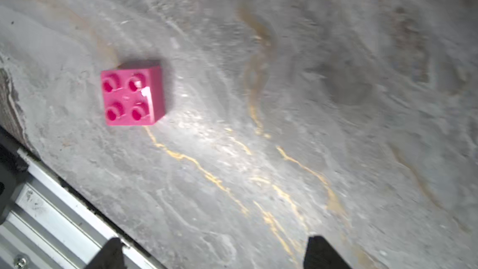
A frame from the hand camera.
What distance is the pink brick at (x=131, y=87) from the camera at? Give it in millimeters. 165 mm.
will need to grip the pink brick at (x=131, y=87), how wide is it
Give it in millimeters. 35 mm.
